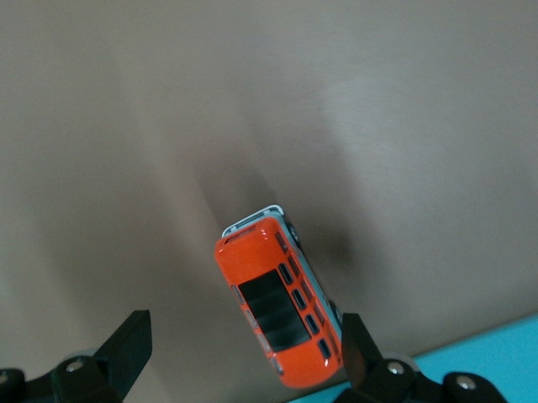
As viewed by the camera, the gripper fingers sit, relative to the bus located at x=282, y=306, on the left.
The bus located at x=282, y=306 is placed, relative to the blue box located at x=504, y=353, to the left in this shot.
